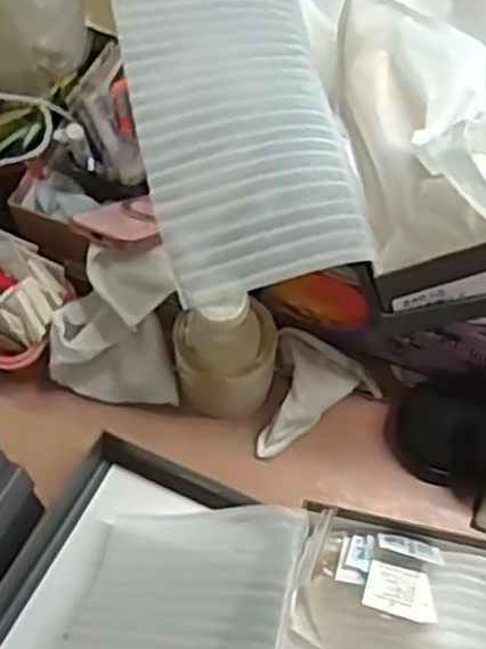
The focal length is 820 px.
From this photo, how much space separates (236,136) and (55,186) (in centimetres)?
24.0

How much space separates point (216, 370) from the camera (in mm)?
690

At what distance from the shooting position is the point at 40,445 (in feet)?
2.443

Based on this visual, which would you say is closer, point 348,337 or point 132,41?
point 132,41

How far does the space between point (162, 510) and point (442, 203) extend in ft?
1.114

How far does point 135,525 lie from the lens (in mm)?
686

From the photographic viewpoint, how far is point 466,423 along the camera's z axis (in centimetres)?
71.4

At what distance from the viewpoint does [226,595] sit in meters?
0.646

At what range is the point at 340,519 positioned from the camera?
0.628 metres

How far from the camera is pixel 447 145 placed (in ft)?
1.634

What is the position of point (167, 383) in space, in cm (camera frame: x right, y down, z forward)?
(-6.7, 5.4, 74.5)

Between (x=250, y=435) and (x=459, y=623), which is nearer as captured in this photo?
(x=459, y=623)

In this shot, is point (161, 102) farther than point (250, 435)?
No

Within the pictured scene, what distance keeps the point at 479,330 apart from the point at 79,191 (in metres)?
0.399

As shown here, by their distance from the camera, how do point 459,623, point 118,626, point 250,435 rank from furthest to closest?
point 250,435, point 118,626, point 459,623

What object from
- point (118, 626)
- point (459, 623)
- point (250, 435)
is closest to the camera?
point (459, 623)

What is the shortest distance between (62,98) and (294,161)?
1.038ft

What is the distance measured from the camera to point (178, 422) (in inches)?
29.64

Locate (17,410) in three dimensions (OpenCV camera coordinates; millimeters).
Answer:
(-204, 79, 769)

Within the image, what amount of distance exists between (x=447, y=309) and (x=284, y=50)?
23.3 cm

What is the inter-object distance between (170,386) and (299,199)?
23.9 centimetres

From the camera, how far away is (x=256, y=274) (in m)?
0.593

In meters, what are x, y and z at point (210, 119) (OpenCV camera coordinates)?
(-0.023, -0.153, 0.619)
